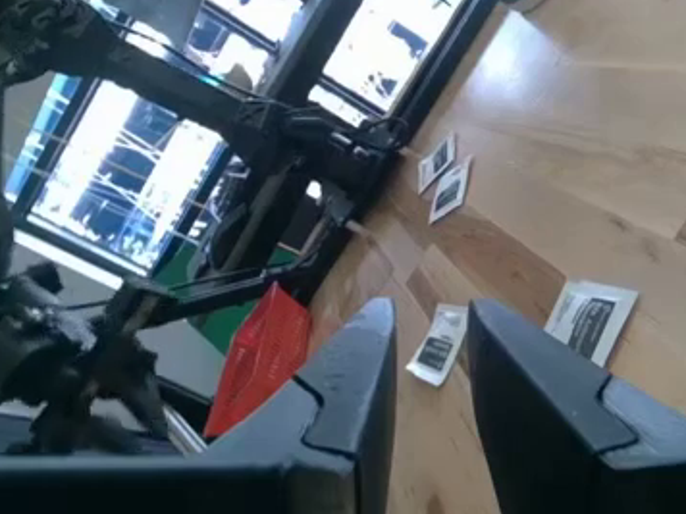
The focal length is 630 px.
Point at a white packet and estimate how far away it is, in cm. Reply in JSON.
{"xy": [430, 366], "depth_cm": 43.0}
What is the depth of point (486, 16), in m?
0.723
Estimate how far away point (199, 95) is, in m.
0.687
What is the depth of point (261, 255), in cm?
99.1
